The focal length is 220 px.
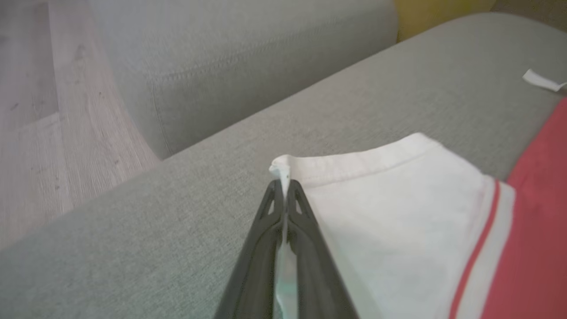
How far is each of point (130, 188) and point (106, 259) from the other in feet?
0.159

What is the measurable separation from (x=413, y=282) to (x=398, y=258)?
0.042 ft

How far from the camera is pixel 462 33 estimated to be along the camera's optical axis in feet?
0.942

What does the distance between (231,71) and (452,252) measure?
324mm

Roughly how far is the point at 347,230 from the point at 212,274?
0.080m

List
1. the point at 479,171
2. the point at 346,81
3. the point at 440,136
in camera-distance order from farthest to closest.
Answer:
the point at 346,81
the point at 440,136
the point at 479,171

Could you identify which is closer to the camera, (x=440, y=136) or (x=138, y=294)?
(x=138, y=294)

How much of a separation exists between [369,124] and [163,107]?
0.280 meters

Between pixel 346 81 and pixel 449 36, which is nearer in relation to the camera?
pixel 346 81

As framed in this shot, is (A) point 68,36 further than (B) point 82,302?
Yes

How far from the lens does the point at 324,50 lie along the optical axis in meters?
0.382

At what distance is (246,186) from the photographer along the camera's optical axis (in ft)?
0.490

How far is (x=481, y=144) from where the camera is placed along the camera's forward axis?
0.165 meters

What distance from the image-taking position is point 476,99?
0.646ft

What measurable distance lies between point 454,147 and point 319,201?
11.9cm

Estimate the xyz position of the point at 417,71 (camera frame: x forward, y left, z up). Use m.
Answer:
(0.224, -0.141, 0.104)

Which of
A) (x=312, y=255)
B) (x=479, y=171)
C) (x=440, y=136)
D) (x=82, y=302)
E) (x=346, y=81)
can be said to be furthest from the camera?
(x=346, y=81)

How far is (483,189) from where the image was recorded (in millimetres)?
137

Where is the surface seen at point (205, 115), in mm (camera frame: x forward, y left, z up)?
(327, 118, 82)

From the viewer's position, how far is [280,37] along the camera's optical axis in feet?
1.111

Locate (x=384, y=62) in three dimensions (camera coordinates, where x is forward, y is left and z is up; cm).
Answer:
(23.7, -11.1, 11.9)

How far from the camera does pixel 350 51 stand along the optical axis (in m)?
0.413

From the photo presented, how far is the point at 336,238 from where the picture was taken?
0.409ft
